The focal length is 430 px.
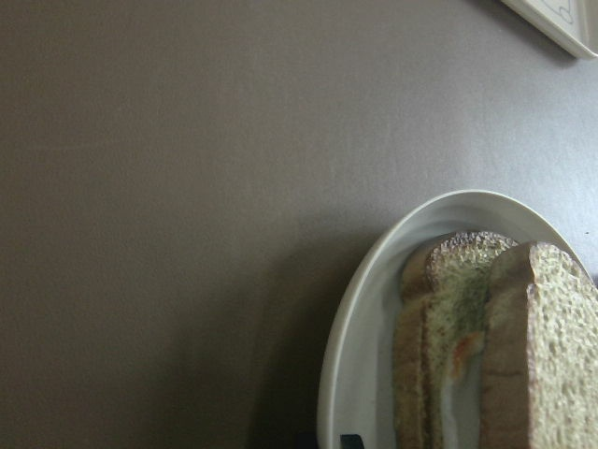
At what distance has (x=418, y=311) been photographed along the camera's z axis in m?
0.175

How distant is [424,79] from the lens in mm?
241

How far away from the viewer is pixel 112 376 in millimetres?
135

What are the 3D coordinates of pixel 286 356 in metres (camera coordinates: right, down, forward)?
(-0.005, 0.049, 0.163)

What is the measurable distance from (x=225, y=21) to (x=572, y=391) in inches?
7.86

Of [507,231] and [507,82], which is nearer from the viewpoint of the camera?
[507,231]

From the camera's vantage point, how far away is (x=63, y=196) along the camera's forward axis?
5.43 inches

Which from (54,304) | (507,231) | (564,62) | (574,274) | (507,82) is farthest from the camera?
(564,62)

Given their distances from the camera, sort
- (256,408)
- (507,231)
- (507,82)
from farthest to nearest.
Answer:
(507,82) > (507,231) > (256,408)

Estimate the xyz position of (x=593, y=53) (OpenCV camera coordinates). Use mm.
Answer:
(223, -131, 327)

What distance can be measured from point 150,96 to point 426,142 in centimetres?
14.1

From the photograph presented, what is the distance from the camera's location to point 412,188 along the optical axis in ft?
0.717

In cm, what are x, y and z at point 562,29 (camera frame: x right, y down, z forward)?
(18.7, -14.1, 30.8)

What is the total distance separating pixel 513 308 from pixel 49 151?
17.2 cm

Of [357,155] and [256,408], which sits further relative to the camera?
[357,155]

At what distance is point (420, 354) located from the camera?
166 millimetres

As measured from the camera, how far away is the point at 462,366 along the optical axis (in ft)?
0.545

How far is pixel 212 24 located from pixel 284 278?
4.24 inches

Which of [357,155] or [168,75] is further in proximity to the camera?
[357,155]

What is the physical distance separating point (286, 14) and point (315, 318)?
13.7 cm

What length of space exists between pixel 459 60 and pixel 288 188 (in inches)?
6.05

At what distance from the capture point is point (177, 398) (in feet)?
0.466

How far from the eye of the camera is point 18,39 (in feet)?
0.460
